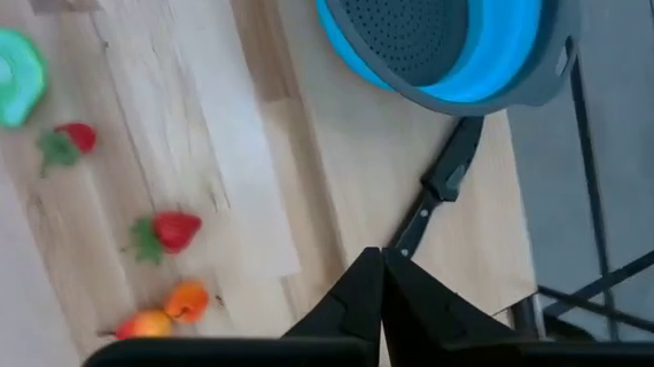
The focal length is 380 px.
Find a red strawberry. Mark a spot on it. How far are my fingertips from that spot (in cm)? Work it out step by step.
Where the fingertips would meet: at (383, 264), depth ≈ 10.9 cm
Red strawberry: at (65, 143), depth ≈ 24.7 cm
Forward = object depth − fingertip depth = 24.7 − 10.9 = 13.8 cm
Right of the fingertips ≈ -19.7 cm
Down from the fingertips ≈ -5.6 cm
Straight-line distance = √(forward² + right² + down²) = √(13.8² + (-19.7)² + (-5.6)²) = 24.7 cm
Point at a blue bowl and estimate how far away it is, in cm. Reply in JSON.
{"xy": [504, 12], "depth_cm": 29.7}
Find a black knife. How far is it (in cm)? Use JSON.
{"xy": [445, 173], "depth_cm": 31.9}
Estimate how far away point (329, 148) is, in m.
0.292
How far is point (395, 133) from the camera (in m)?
0.312
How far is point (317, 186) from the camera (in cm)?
33.8
